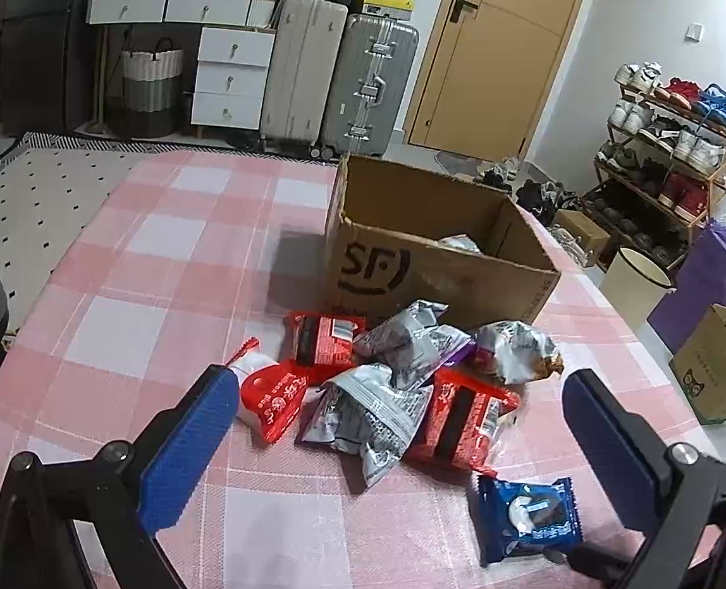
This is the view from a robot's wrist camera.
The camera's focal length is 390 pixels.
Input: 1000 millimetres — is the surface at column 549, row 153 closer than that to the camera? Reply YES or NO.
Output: NO
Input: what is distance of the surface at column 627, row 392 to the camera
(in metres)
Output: 0.355 metres
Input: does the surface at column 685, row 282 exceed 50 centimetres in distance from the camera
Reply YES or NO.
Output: YES
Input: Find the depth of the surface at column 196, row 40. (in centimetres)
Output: 152.1 centimetres
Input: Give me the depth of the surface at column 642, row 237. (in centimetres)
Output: 143.5 centimetres
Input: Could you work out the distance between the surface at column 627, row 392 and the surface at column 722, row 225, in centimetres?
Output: 134.1 centimetres
